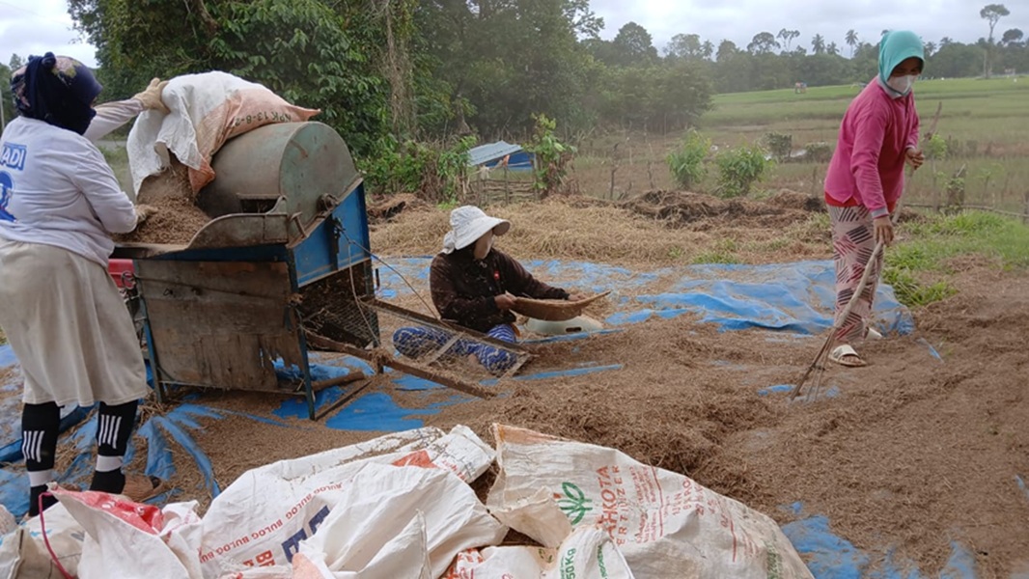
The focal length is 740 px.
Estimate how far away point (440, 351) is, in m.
4.023
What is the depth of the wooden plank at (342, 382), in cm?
407.4
